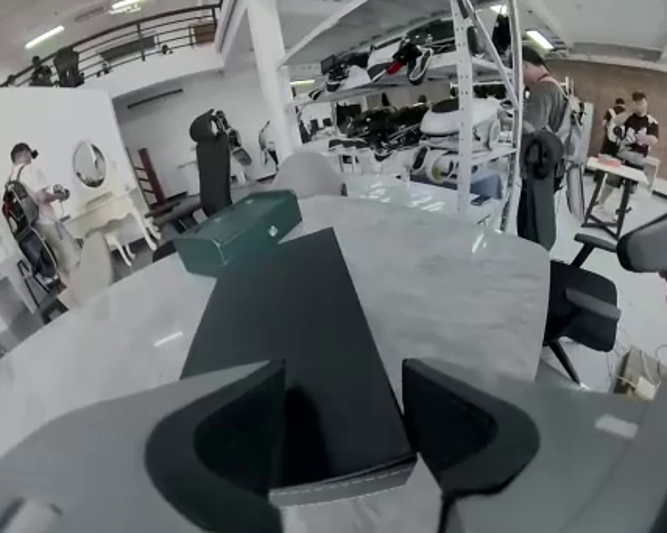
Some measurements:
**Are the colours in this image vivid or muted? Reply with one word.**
Muted

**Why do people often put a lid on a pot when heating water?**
The lid traps heat and steam, so the water boils faster.

**I want to know how far the black box at pixel (293, 338) is from the camera. Measure in inches.**
4.8

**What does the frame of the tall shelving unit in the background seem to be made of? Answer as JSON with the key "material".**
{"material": "metal"}

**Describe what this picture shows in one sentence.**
A gripper's dark jaws are at a black box on a pale, glossy table beside a green box, in a bright workshop-like room with shelves, chairs and several people.

**Say the depth of point (345, 376). Measure in inches.**
4.0

